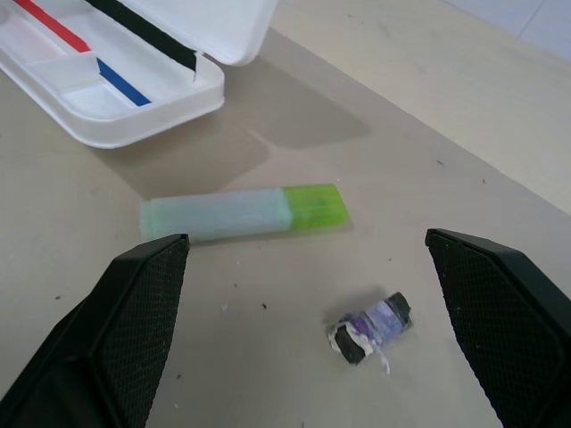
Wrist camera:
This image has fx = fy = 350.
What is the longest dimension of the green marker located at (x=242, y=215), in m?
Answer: approximately 0.108 metres
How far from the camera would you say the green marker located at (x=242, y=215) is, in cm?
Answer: approximately 18.0 centimetres
